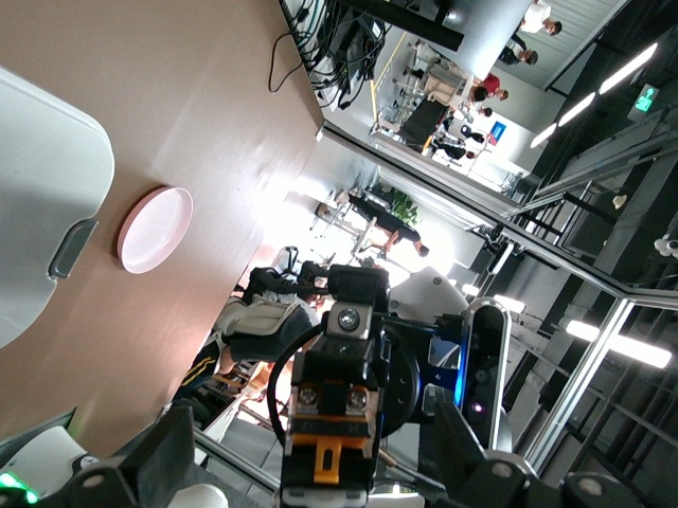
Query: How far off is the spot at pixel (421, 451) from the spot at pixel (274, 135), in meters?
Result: 0.979 m
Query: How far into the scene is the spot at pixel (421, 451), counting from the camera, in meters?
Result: 0.286 m
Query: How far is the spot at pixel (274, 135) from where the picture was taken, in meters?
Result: 1.113 m
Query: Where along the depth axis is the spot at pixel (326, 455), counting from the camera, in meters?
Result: 0.190 m
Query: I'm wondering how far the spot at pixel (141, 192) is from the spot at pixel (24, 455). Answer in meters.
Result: 0.535 m
